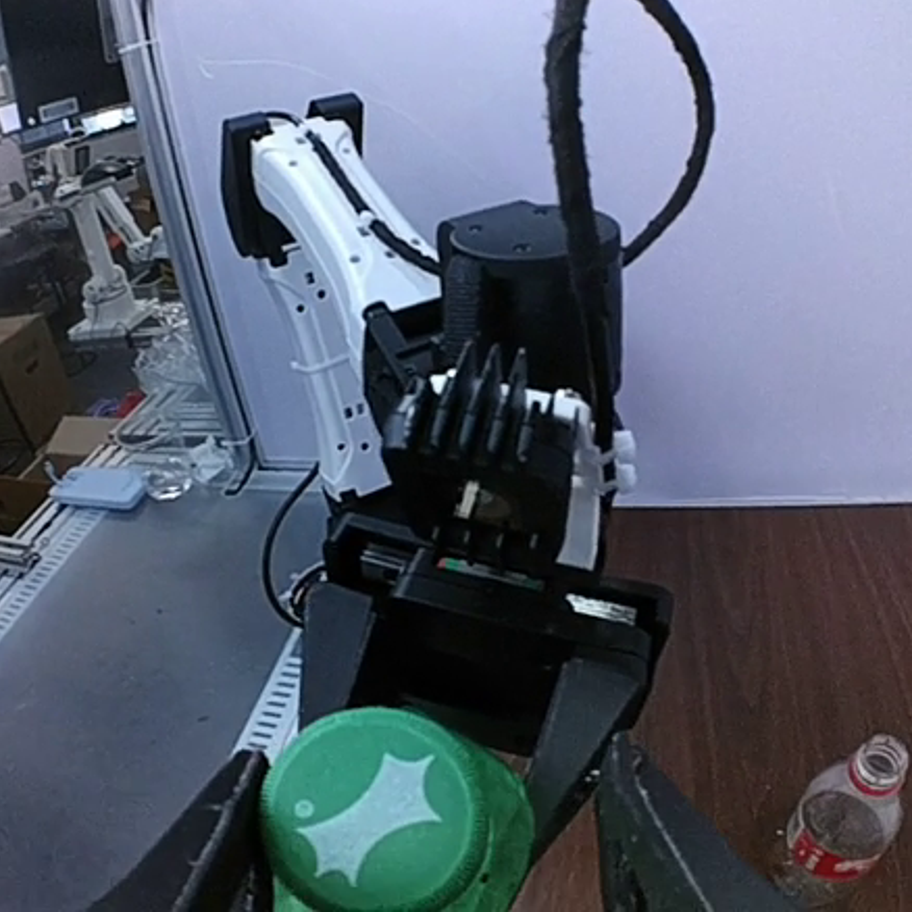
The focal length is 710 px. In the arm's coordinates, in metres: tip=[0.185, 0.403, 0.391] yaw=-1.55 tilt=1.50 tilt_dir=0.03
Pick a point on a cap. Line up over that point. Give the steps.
Cap: pixel (398, 819)
Where the gripper would land: (437, 785)
Error right in the image ≈ -0.004 m
Error up in the image ≈ -0.012 m
Image right, in the arm's axes = (cos(yaw), sin(yaw)) = (cos(-1.55), sin(-1.55)) = (0.021, -1.000)
Image up, in the arm's axes = (-sin(yaw), cos(yaw)) = (1.000, 0.021)
Move = error right × image right + error up × image up = -0.004 × (0.021, -1.000) + (-0.012) × (1.000, 0.021) = (-0.012, 0.004) m
Target = tip + move = (0.185, 0.403) + (-0.012, 0.004) = (0.173, 0.407) m
Distance to move = √((-0.012)² + 0.004²) = 0.013 m
Lined up before the move (within 0.02 m)? 0.013 < 0.02, so yes
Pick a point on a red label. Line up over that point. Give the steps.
Red label: pixel (825, 860)
Where the gripper would land: (437, 785)
Error right in the image ≈ 0.184 m
Error up in the image ≈ 0.082 m (measured in the arm's xy plane; from this camera angle, the point appears below the landing spot)
Image right, in the arm's axes = (cos(yaw), sin(yaw)) = (cos(-1.55), sin(-1.55)) = (0.021, -1.000)
Image up, in the arm's axes = (-sin(yaw), cos(yaw)) = (1.000, 0.021)
Move = error right × image right + error up × image up = 0.184 × (0.021, -1.000) + 0.082 × (1.000, 0.021) = (0.086, -0.182) m
Target = tip + move = (0.185, 0.403) + (0.086, -0.182) = (0.271, 0.221) m
Distance to move = √(0.086² + (-0.182)²) = 0.201 m
Lined up before the move (within 0.02 m)? 0.201 ≥ 0.02, so no
